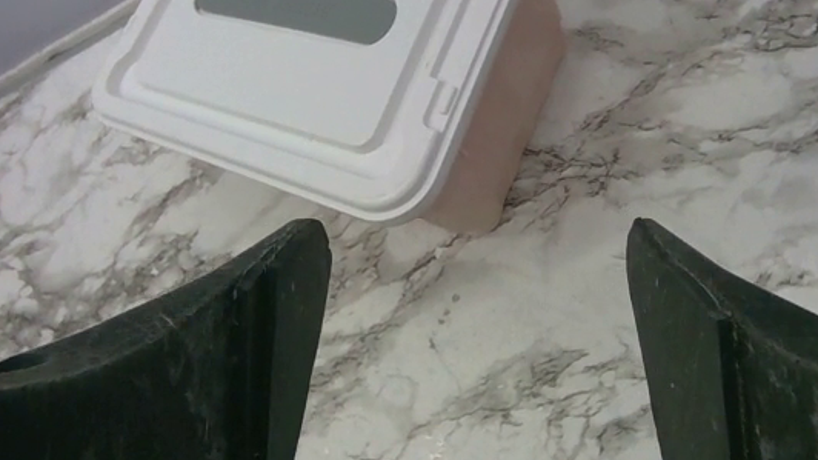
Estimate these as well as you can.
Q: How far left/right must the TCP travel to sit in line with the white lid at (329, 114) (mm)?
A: left 89 mm
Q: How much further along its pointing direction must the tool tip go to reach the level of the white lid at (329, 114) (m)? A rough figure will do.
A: 0.17 m
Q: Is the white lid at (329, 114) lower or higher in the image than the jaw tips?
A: higher
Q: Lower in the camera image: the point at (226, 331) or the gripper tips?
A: the point at (226, 331)
